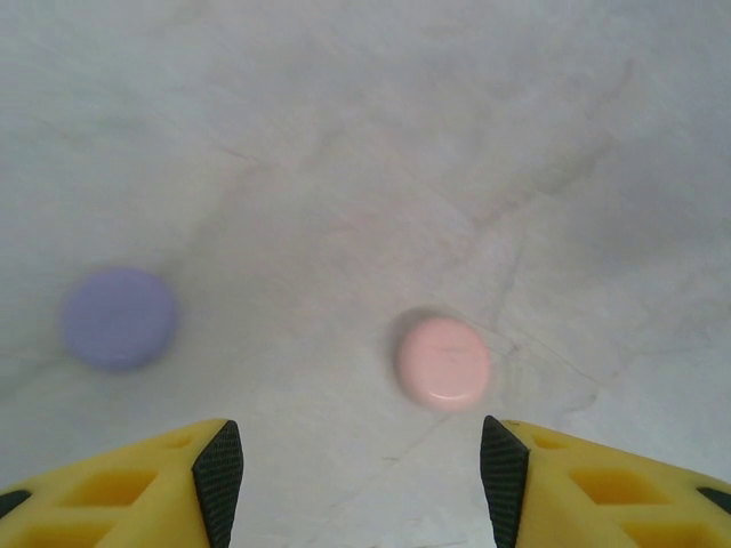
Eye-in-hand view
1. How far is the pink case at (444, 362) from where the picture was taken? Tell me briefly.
Approximately 23.8 cm.
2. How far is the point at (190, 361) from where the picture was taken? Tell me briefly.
Approximately 22.2 cm.
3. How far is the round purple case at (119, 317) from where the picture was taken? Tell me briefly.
Approximately 20.3 cm.
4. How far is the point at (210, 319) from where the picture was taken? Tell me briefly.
Approximately 23.2 cm.
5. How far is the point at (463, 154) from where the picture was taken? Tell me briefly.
Approximately 30.8 cm.
